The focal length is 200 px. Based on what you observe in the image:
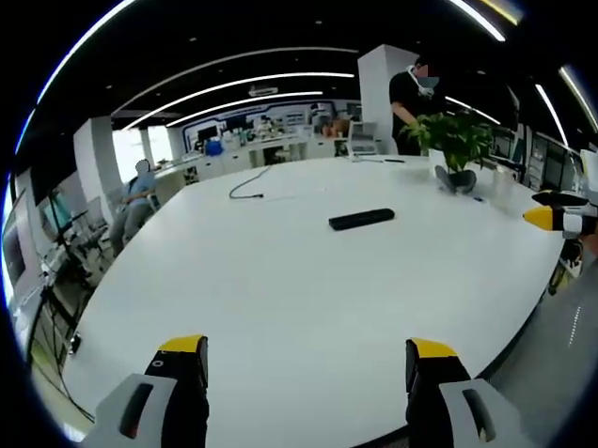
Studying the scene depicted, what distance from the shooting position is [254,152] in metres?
2.701

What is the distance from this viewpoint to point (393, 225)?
1.268ft

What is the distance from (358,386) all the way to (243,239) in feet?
1.127

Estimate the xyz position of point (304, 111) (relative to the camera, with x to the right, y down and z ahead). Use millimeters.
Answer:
(95, -2808, 4370)

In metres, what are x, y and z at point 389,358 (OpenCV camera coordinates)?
(0.094, 0.139, 0.156)

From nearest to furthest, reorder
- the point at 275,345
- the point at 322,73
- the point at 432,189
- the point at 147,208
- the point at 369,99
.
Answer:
the point at 275,345, the point at 432,189, the point at 147,208, the point at 369,99, the point at 322,73

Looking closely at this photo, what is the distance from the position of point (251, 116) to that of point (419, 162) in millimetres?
4564

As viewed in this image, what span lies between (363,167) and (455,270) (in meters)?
0.687

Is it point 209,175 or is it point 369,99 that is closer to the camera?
point 209,175

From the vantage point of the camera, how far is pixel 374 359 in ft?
0.524

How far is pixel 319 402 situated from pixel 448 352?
134 millimetres

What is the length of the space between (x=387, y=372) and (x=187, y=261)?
1.278ft

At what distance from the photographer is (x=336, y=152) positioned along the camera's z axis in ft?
8.796

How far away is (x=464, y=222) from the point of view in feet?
1.198

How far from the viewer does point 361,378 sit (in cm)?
14.4

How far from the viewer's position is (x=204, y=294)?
273 millimetres

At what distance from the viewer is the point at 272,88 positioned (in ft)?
13.899

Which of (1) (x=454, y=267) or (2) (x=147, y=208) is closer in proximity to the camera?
(1) (x=454, y=267)

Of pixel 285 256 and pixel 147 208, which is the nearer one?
pixel 285 256

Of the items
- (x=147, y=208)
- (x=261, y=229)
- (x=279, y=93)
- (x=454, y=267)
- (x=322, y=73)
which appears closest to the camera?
(x=454, y=267)

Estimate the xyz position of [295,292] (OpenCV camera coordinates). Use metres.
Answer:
(-0.005, 0.094, 0.263)

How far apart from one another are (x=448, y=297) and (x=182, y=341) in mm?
301

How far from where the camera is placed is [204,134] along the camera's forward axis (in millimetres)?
3913
